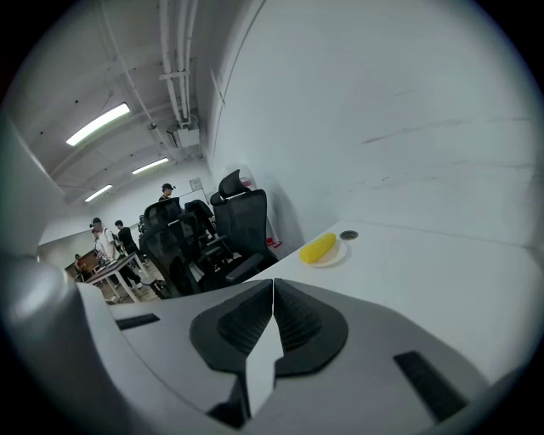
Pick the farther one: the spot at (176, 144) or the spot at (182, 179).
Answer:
The spot at (182, 179) is the more distant one.
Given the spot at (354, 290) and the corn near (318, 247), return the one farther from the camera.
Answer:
I think the corn near (318, 247).
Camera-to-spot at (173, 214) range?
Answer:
It's about 2.7 feet away.
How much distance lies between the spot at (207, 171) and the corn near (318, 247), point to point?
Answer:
Around 17.6 feet, point to point.
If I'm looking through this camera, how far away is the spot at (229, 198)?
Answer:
4.1 feet.
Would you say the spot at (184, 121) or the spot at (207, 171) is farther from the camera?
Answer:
The farther one is the spot at (207, 171).
